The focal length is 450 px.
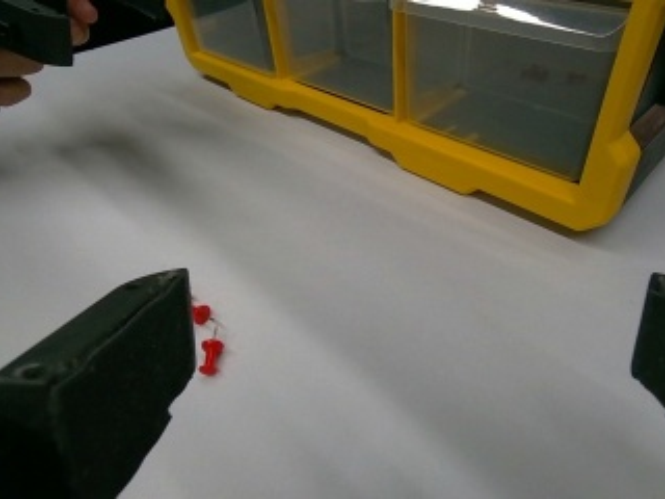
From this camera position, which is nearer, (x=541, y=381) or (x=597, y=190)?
(x=541, y=381)

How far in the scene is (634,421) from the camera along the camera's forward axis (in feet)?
0.487

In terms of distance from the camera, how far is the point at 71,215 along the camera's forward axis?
0.958ft

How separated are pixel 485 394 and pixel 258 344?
9.5 centimetres

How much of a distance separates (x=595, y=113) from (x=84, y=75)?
0.494 m

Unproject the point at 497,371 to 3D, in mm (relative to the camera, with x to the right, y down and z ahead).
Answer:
(64, 47, 171)

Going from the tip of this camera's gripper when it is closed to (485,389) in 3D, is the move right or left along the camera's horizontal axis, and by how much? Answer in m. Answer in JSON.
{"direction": "right", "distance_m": 0.040}

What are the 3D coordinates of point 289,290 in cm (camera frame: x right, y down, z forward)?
(-2.0, 1.9, 21.9)

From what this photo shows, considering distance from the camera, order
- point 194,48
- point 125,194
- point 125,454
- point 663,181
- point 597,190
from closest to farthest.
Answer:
1. point 125,454
2. point 597,190
3. point 663,181
4. point 125,194
5. point 194,48

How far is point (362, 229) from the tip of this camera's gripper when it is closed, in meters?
0.135

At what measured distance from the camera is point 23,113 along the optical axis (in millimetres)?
428

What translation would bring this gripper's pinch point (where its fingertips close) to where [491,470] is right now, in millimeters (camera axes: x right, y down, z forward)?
(35, 66, 33)

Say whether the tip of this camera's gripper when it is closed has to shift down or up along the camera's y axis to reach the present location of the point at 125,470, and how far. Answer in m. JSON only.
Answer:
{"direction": "down", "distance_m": 0.027}

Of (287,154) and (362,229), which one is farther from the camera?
(287,154)

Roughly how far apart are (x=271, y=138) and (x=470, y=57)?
162 millimetres

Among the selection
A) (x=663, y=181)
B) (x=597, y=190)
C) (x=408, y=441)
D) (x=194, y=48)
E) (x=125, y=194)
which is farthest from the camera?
(x=194, y=48)

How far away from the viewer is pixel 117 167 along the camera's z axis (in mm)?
330

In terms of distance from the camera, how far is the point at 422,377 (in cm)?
17.4

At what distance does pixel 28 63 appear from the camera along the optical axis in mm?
284

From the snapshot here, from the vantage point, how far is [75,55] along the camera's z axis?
1.792 feet

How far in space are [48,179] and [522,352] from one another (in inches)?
12.87

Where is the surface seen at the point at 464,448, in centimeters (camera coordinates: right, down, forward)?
(4.5, 6.8, 15.1)

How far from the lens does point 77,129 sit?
0.386 metres

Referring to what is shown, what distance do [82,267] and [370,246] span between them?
15.6cm

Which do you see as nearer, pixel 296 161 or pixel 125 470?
pixel 125 470

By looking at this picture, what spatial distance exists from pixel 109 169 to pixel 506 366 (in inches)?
11.54

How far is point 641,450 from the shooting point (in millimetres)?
141
